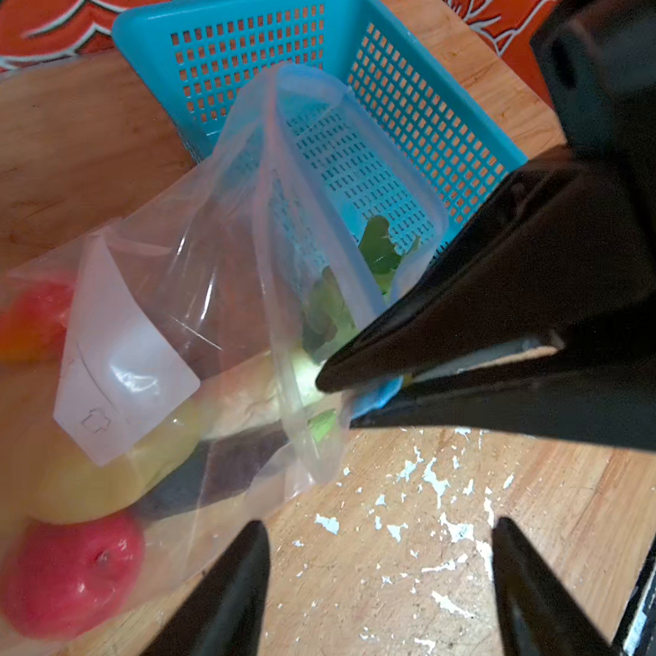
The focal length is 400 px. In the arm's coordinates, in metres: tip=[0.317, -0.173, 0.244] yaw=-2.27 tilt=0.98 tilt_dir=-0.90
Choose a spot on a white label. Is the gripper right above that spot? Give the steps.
White label: pixel (127, 380)
Where the gripper would land: (286, 540)
Error right in the image ≈ -0.083 m
Error up in the image ≈ 0.055 m
Image right, in the arm's axes = (cos(yaw), sin(yaw)) = (cos(-2.27), sin(-2.27)) = (-0.644, -0.765)
Image up, in the arm's axes = (-sin(yaw), cos(yaw)) = (0.765, -0.644)
Move = error right · image right + error up · image up = -0.083 · (-0.644, -0.765) + 0.055 · (0.765, -0.644) = (0.096, 0.028) m
New position = tip + move = (0.317, -0.173) + (0.096, 0.028) = (0.413, -0.145) m
Distance to move = √(0.096² + 0.028²) = 0.100 m
Lined up (within 0.02 m)? 0.100 ≥ 0.02, so no
